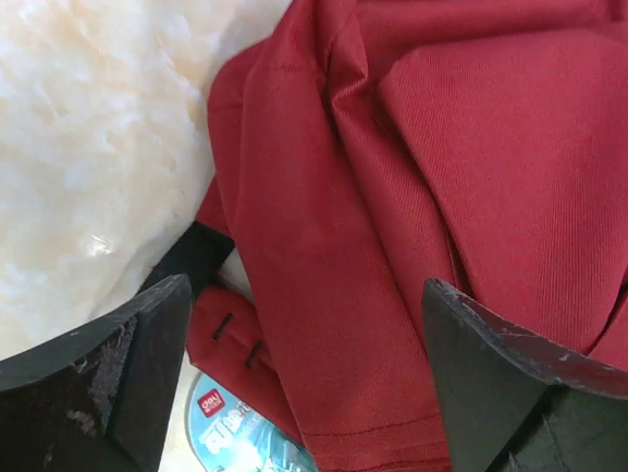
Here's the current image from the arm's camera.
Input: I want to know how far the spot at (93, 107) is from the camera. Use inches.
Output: The depth is 8.6 inches.
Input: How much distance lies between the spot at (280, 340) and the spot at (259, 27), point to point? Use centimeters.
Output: It's about 17.2 centimeters.
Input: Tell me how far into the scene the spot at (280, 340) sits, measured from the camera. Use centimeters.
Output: I'd say 20.7 centimeters.
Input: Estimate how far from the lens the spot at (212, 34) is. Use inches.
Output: Estimated at 9.7 inches.
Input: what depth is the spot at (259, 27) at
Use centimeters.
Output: I'd estimate 26.1 centimeters.
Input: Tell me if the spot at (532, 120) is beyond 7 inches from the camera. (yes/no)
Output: yes
